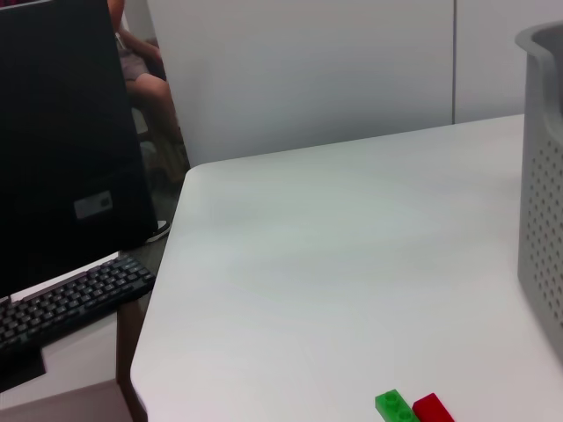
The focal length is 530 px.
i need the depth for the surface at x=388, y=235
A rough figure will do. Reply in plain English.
The depth is 511 mm.
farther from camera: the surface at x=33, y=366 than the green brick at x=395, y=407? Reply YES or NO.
YES
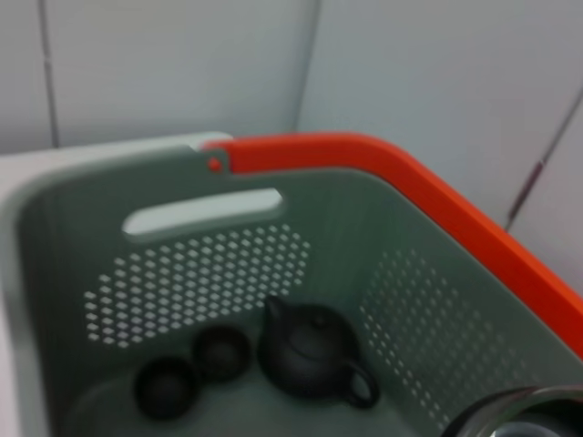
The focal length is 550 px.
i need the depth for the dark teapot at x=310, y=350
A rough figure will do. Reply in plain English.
The depth is 416 mm.
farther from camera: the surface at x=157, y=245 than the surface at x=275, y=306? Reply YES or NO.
NO
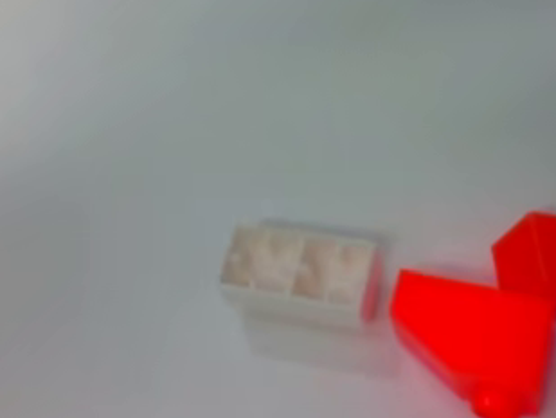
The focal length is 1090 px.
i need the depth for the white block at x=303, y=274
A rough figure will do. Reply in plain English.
The depth is 226 mm.
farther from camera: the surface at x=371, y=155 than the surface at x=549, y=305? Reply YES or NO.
YES
